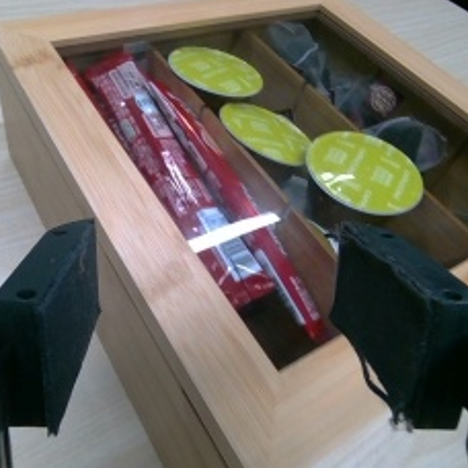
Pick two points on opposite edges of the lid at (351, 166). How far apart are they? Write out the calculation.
True size ≈ 5.3 cm
Edges: (311, 146), (419, 200)
Size in pixels = √((419 - 311)² + (200 - 146)²) = 121 px
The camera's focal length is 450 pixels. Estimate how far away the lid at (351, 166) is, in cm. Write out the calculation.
Depth = focal length · true size / size in pixels = 450 · 5.3 / 121 = 19.7 cm
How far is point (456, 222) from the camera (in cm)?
19.8
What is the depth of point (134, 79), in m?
0.23
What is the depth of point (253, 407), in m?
0.12
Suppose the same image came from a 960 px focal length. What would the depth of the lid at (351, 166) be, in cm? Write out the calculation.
Depth = focal length · true size / size in pixels = 960 · 5.3 / 121 = 42.0 cm
